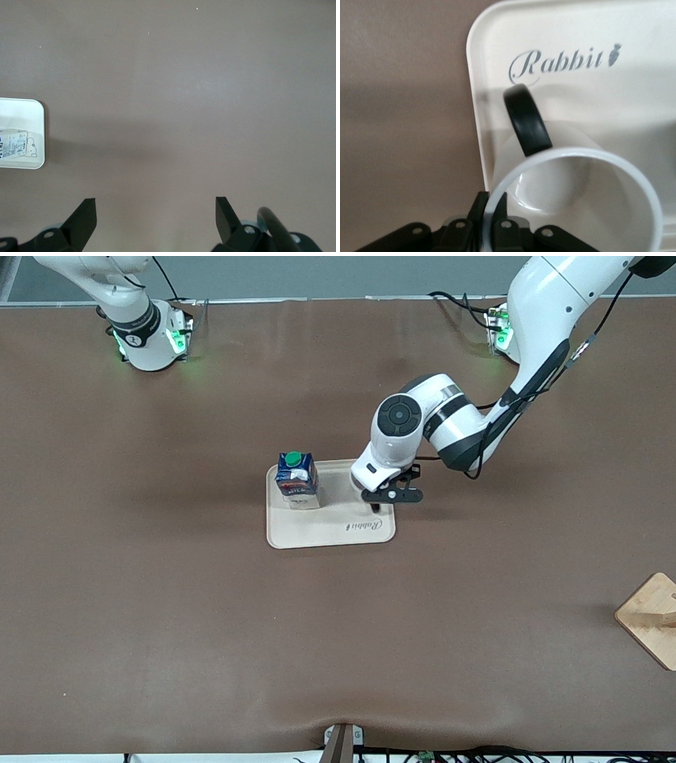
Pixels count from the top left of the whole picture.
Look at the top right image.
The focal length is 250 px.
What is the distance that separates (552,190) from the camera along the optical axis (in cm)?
20.8

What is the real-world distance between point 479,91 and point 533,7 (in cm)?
7.4

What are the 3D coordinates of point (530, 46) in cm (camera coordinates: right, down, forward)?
(1.7, -6.0, 18.6)

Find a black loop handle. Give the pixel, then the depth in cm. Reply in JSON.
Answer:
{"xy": [526, 119], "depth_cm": 12.2}

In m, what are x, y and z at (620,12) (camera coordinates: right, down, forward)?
(0.082, -0.083, 0.178)

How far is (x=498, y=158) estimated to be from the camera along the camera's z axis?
0.629 ft

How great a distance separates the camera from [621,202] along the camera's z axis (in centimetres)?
16.4

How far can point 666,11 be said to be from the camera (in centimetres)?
17.8

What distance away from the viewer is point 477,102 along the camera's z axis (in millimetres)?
195

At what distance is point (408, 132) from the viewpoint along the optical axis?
0.211 metres

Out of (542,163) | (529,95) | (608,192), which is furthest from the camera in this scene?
(542,163)

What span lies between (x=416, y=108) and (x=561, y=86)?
12.0cm

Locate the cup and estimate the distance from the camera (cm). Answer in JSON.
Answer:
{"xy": [574, 183], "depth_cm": 20.5}

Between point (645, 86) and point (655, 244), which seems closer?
point (655, 244)

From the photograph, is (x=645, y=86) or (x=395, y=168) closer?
(x=645, y=86)

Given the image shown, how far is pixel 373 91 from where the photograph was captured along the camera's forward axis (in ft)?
0.664

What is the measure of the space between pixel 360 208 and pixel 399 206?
0.039 meters

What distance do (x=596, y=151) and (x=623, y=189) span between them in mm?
60

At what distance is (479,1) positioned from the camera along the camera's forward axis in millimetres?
182
